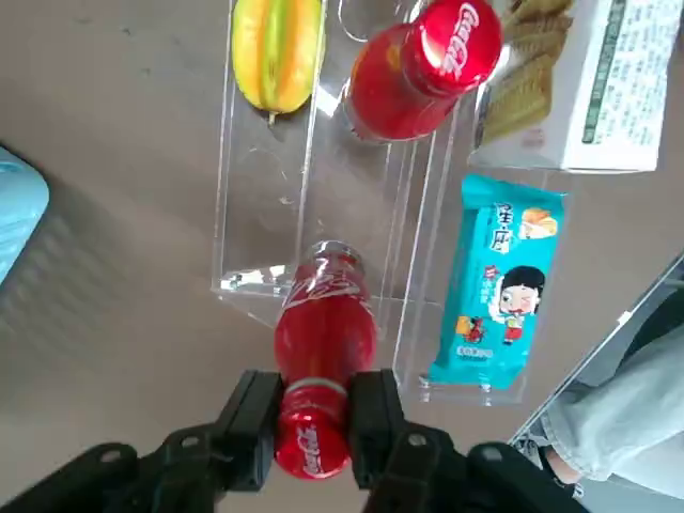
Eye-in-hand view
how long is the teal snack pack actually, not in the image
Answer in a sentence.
The longest visible dimension of the teal snack pack is 0.118 m.
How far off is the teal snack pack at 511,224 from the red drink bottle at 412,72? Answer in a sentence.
Between the red drink bottle at 412,72 and the teal snack pack at 511,224, the distance is 0.113 m.
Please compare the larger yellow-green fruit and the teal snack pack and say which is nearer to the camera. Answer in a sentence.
Out of the larger yellow-green fruit and the teal snack pack, closest to the camera is the teal snack pack.
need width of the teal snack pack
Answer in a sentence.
The real width of the teal snack pack is roughly 0.050 m.
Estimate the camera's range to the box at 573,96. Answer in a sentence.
In this image, the depth of the box at 573,96 is roughly 0.143 m.
